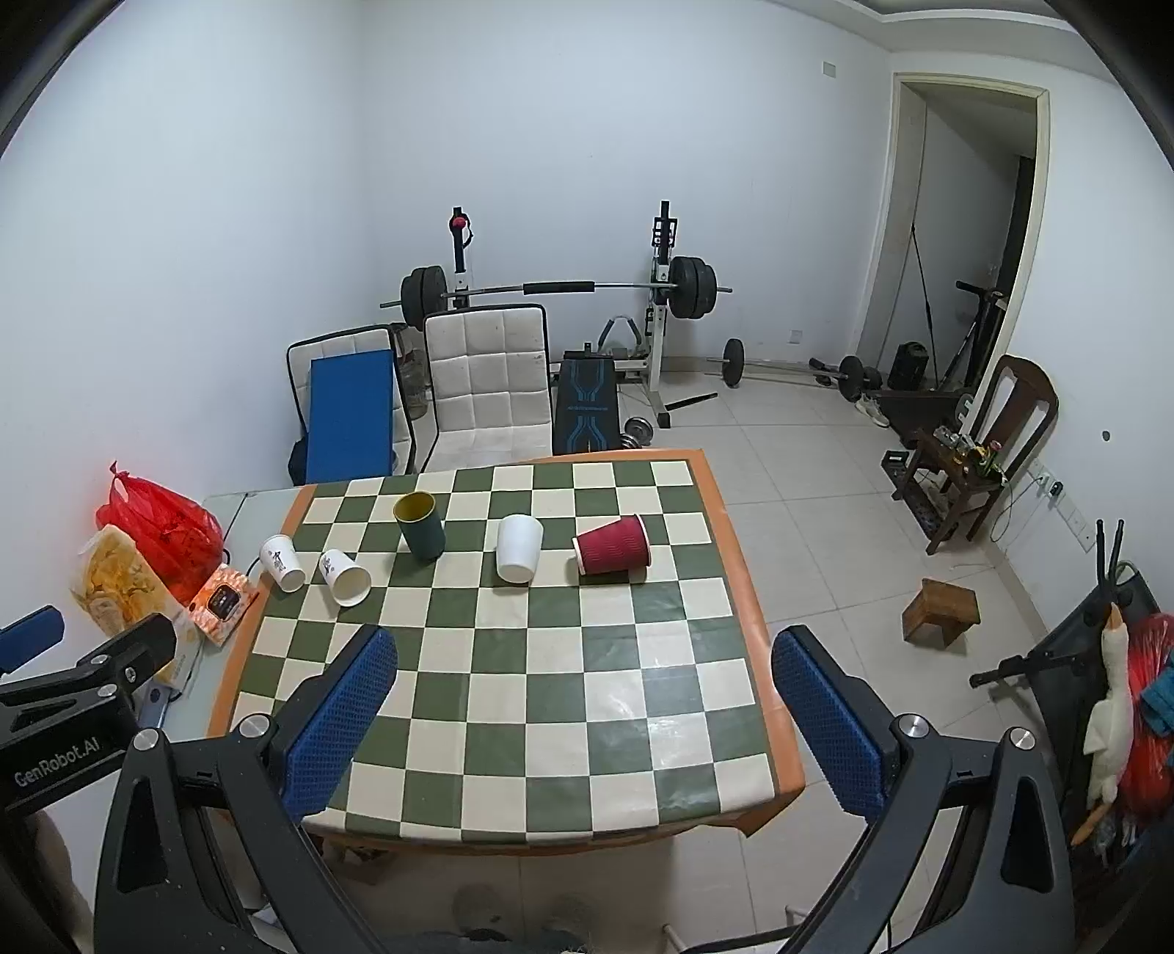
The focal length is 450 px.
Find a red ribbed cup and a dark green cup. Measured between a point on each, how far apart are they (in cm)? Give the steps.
Red ribbed cup: at (613, 548), depth ≈ 68.6 cm
Dark green cup: at (417, 518), depth ≈ 73.2 cm
Difference in the image plane ≈ 33.0 cm
Depth difference = 73.2 − 68.6 = 4.6 cm
Total distance = √(difference in the image plane² + depth difference²) = √(33.0² + 4.6²) = 33.3 cm
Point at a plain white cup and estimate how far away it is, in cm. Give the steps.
Location: (519, 534)
Opposite edges: (516, 584), (521, 514)
Apparent span = √((521 − 516)² + (584 − 514)²) = 70 px
Real span ≈ 11.1 cm
Distance from the camera = focal length × real span / apparent span = 450 × 11.1 / 70 = 71.4 cm
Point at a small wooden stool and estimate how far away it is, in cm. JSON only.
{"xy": [947, 607], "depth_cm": 120.4}
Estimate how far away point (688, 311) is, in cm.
207.0
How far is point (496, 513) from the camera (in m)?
0.832
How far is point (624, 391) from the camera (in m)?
2.584
